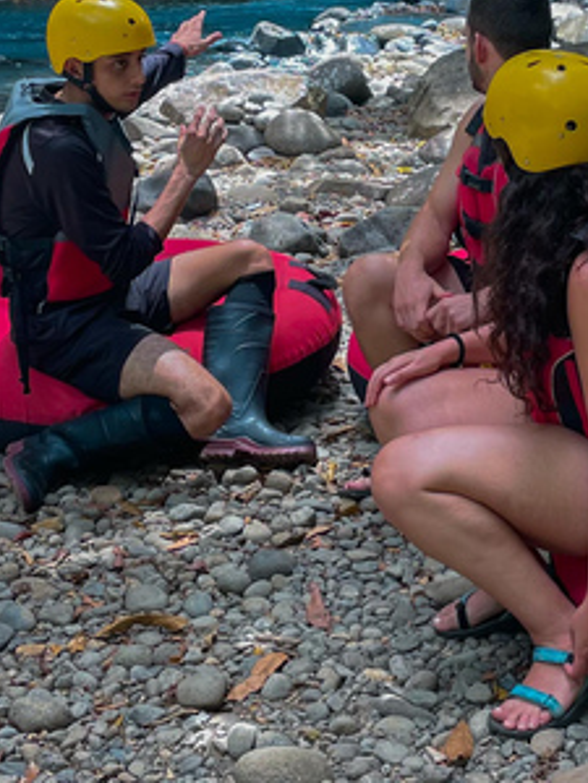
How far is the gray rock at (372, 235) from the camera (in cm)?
611.7
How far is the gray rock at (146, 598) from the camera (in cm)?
323.6
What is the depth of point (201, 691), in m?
2.787
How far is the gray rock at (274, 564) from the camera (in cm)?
336.7
